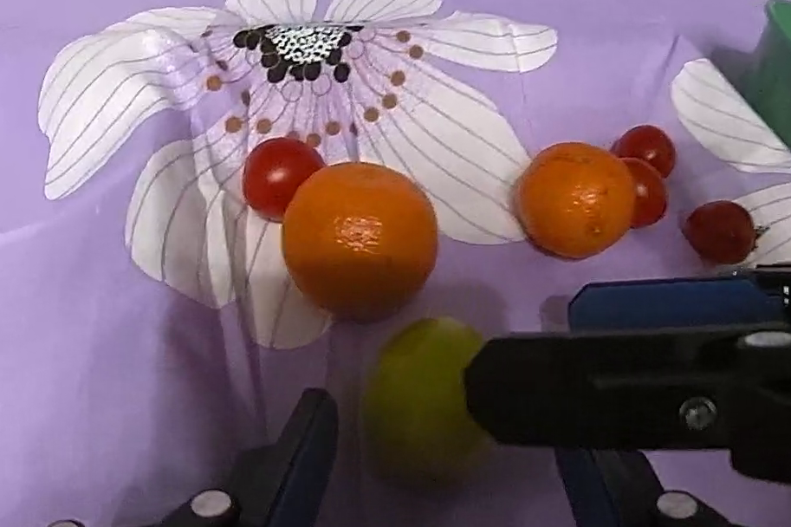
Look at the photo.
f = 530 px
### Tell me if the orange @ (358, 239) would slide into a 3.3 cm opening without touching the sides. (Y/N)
N

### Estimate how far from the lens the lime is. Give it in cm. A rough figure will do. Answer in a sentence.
That's 12 cm.

